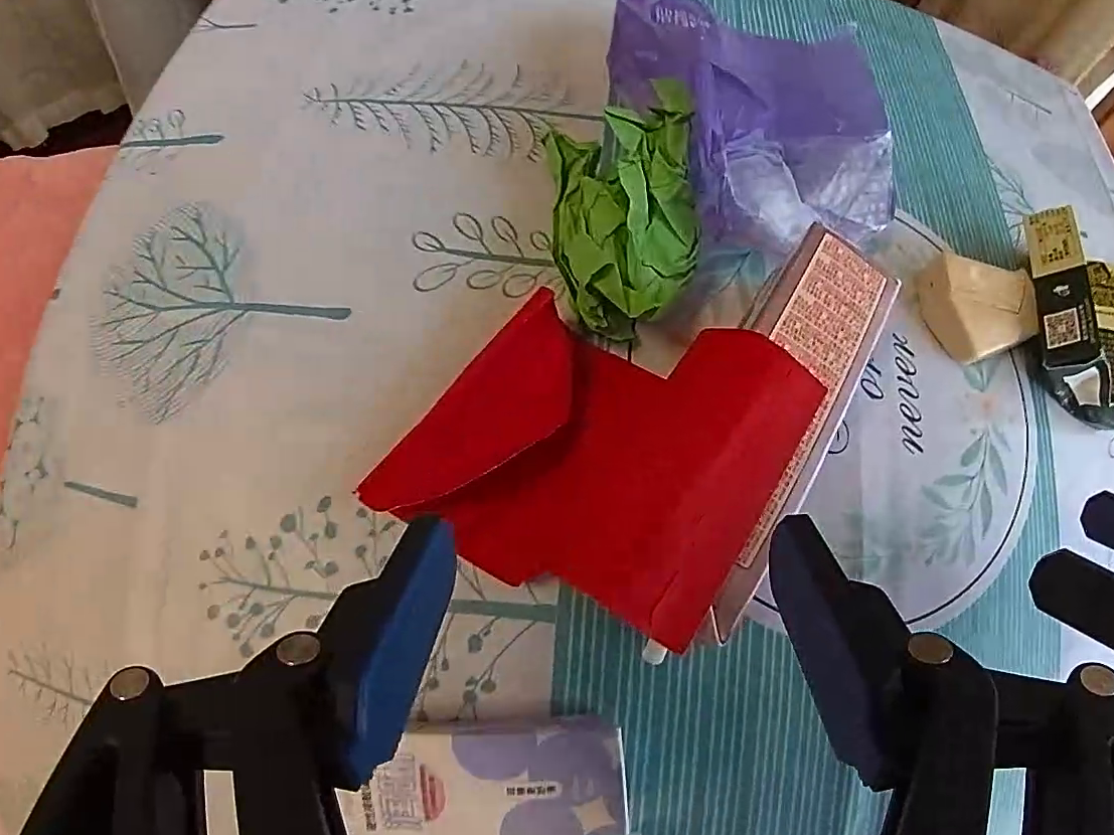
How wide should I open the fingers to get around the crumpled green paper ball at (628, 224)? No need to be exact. 49 mm
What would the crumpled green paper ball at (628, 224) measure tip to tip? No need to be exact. 84 mm
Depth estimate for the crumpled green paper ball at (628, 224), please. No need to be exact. 194 mm
